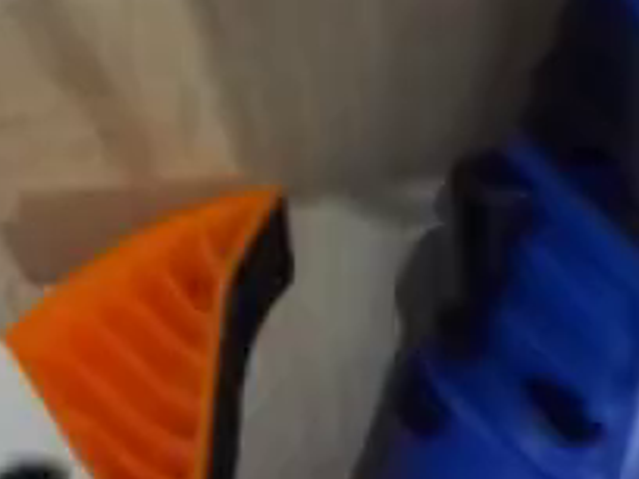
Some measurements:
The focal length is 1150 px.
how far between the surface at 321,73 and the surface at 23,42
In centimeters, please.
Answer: 4.4 cm
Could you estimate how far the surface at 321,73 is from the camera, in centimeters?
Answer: 18.4 cm
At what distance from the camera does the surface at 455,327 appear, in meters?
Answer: 0.180 m
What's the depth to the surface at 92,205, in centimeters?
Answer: 19.6 cm
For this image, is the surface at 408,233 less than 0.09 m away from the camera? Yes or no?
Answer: no
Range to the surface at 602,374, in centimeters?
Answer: 16.9 cm
